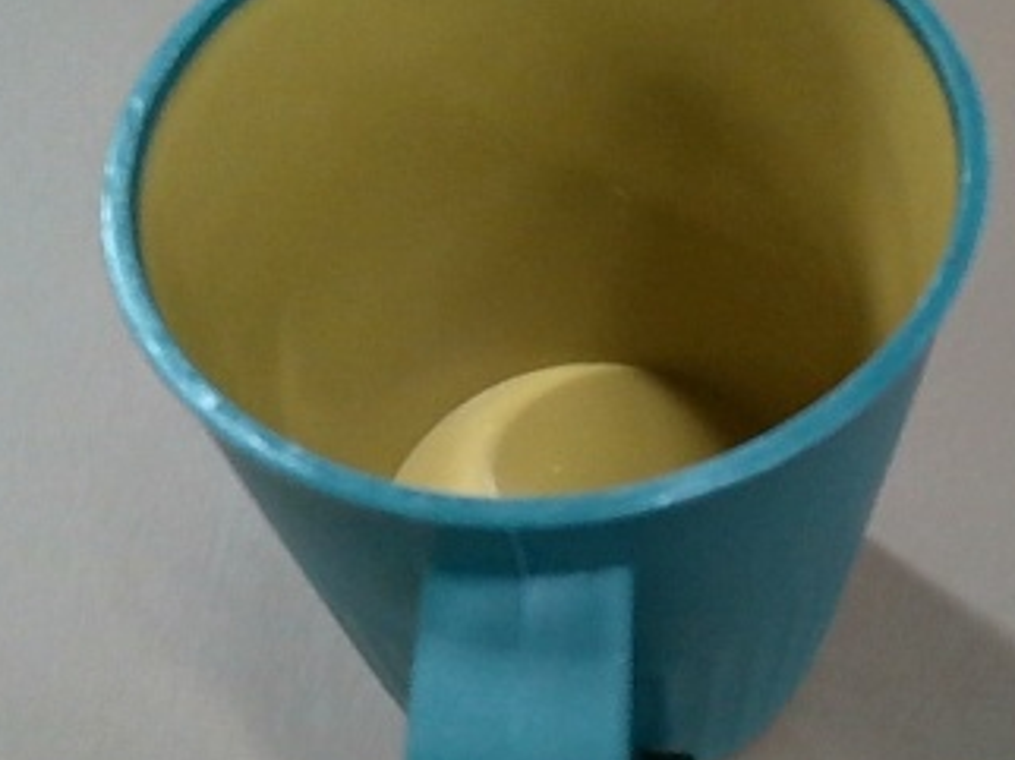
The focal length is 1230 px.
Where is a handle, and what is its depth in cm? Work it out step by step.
Location: (524, 758)
Opposite edges: (405, 753), (632, 753)
Span in pixels = 632 − 405 = 227 px
Real span ≈ 1.8 cm
Depth = focal length × real span / span in pixels = 1230 × 1.8 / 227 = 9.8 cm
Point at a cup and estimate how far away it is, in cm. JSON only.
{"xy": [572, 272], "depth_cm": 17.7}
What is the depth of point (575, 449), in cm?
19.2
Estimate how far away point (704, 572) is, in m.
0.11
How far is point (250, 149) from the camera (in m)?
0.13
